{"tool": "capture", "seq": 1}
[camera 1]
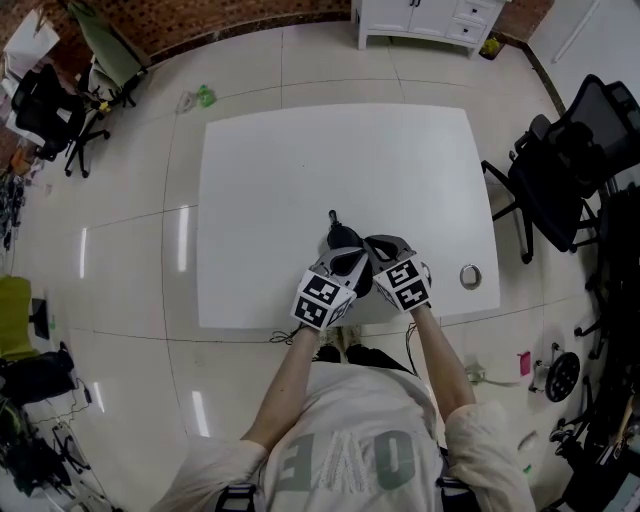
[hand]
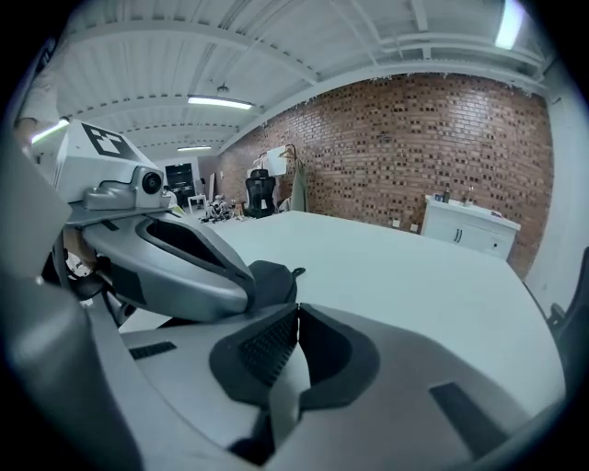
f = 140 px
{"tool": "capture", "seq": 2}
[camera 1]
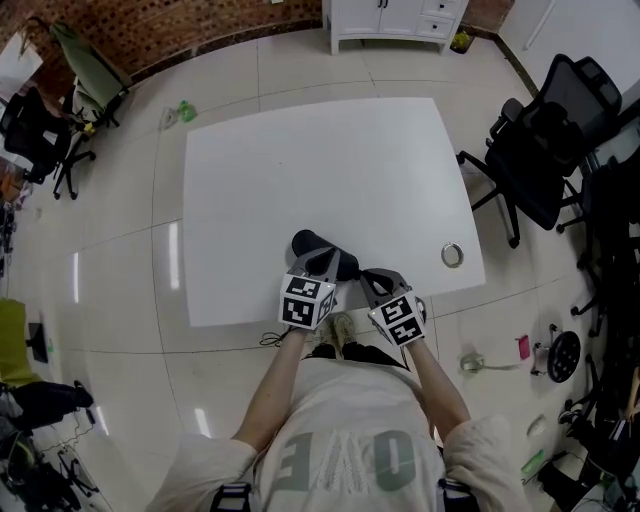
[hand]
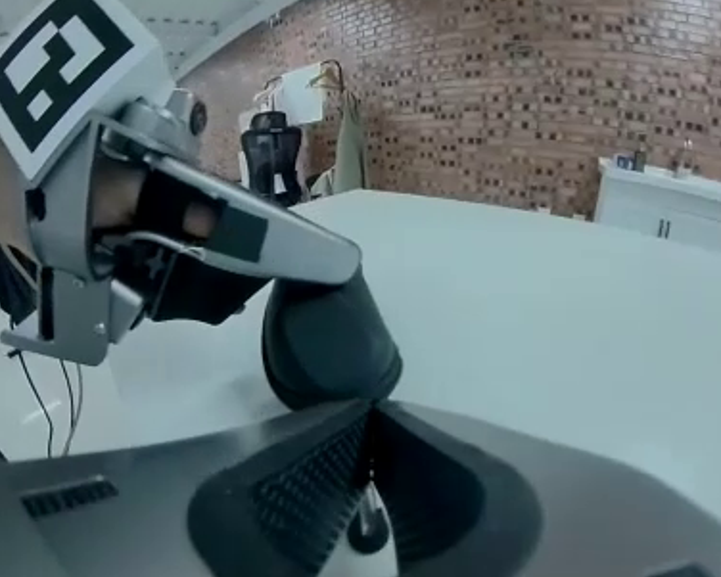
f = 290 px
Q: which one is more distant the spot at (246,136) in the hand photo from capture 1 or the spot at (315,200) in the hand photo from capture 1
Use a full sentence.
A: Checking the spot at (246,136) in the hand photo from capture 1 against the spot at (315,200) in the hand photo from capture 1, the farther from the camera turns out to be the spot at (246,136) in the hand photo from capture 1.
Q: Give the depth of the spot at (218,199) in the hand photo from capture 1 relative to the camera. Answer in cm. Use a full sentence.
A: The z-distance from the camera to the spot at (218,199) in the hand photo from capture 1 is 558cm.
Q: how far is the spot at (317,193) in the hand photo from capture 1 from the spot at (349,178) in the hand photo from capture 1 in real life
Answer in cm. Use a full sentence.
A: Taking depth into account, the spot at (349,178) in the hand photo from capture 1 and the spot at (317,193) in the hand photo from capture 1 are 63cm apart.
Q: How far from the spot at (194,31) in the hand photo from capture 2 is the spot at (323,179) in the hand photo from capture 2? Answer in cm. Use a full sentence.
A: The 3D distance between the spot at (323,179) in the hand photo from capture 2 and the spot at (194,31) in the hand photo from capture 2 comes to 388cm.
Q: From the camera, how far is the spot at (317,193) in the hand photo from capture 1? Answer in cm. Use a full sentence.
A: As far as I can tell, the spot at (317,193) in the hand photo from capture 1 is 237cm from the camera.
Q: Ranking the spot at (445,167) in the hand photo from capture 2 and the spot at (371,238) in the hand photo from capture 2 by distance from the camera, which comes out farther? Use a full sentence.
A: Checking the spot at (445,167) in the hand photo from capture 2 against the spot at (371,238) in the hand photo from capture 2, the farther from the camera turns out to be the spot at (445,167) in the hand photo from capture 2.
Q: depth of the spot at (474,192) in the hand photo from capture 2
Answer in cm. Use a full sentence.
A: The spot at (474,192) in the hand photo from capture 2 lies at roughly 201cm from the camera.
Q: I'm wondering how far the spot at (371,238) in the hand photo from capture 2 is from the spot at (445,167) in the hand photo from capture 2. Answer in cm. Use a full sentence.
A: The actual distance between the spot at (445,167) in the hand photo from capture 2 and the spot at (371,238) in the hand photo from capture 2 is close to 197cm.
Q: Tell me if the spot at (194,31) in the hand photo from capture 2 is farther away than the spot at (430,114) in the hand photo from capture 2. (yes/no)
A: yes
